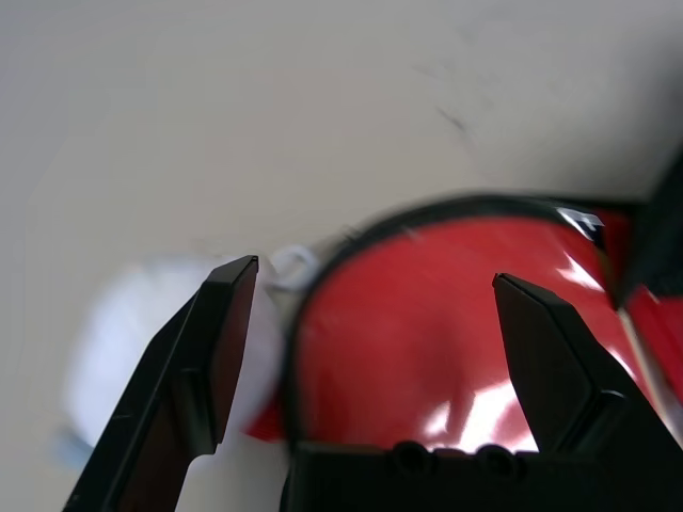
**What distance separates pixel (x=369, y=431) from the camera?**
roughly 20.0 cm

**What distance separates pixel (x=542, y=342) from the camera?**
roughly 9.9 cm

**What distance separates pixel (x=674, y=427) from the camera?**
roughly 18.2 cm

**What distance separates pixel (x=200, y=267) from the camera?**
roughly 26.9 cm

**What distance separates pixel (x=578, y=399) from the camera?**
roughly 8.2 cm

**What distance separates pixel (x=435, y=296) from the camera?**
roughly 21.8 cm

